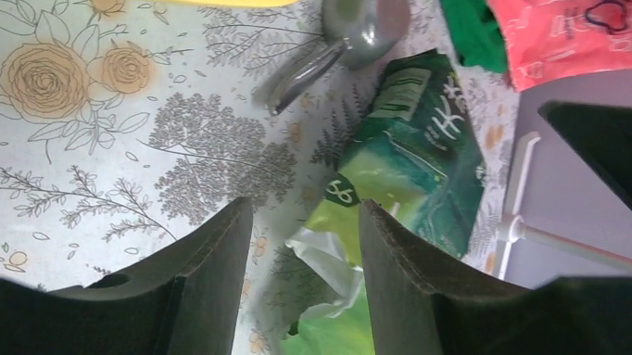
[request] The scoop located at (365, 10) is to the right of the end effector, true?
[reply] yep
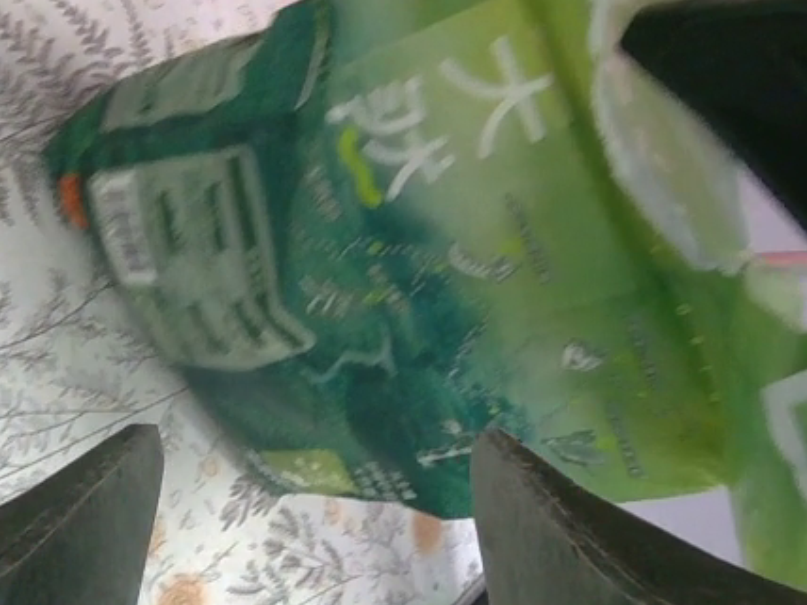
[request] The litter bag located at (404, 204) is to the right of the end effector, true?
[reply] yep
